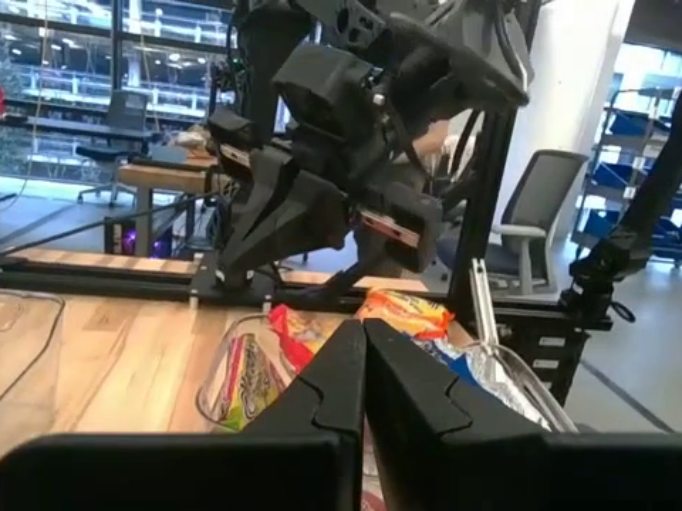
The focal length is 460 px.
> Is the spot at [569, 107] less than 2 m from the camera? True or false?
false
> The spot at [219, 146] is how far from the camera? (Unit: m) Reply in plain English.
0.35 m or so.
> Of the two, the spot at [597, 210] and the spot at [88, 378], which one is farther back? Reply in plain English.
That would be the spot at [597, 210].
